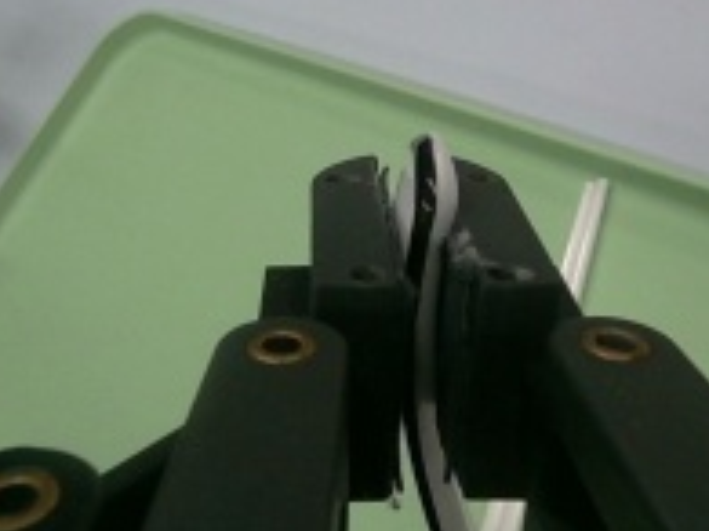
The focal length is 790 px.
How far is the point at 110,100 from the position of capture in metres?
0.428

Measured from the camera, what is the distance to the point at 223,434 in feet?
0.210

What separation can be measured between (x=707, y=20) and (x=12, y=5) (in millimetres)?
455

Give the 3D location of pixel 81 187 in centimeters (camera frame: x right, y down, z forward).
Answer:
(-14.1, -4.1, 41.0)

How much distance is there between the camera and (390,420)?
0.086 meters

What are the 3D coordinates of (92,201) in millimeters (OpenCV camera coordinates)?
(-132, -32, 399)

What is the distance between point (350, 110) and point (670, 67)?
5.02 inches

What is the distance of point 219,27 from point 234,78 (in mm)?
29

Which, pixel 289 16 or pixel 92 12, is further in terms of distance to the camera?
pixel 92 12

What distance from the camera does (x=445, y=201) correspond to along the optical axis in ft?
0.317

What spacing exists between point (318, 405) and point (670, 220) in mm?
208

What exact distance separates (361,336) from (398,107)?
24.9 cm

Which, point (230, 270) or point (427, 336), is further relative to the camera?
point (230, 270)

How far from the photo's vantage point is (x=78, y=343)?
0.363m

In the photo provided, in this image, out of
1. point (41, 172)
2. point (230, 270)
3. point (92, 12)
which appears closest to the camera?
point (230, 270)

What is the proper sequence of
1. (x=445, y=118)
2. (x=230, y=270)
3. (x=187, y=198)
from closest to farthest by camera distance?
(x=445, y=118) → (x=230, y=270) → (x=187, y=198)

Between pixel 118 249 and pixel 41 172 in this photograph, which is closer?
pixel 118 249

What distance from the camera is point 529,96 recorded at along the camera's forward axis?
297 millimetres

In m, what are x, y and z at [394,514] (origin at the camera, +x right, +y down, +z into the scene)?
(0.013, 0.080, 0.255)

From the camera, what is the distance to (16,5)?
0.536 metres

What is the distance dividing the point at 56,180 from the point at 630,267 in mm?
307

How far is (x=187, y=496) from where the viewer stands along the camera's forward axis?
5.8 centimetres

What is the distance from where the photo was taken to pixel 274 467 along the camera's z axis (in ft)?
0.198
